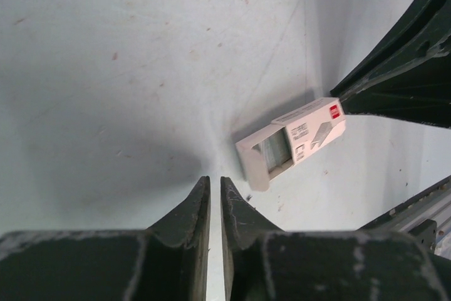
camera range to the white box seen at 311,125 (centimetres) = 17.6
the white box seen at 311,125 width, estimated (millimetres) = 32
